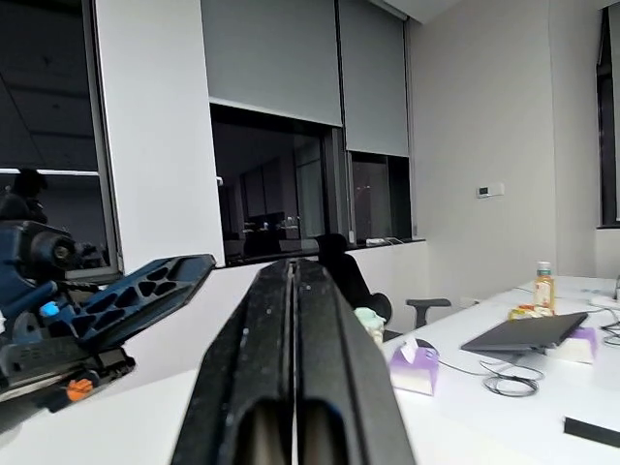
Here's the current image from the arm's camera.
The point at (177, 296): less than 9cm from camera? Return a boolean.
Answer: False
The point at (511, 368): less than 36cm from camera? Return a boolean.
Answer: False
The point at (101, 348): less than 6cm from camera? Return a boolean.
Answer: False
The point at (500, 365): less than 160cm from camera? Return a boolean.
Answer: True
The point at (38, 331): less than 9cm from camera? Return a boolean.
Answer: False
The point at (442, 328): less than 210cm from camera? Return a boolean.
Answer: True
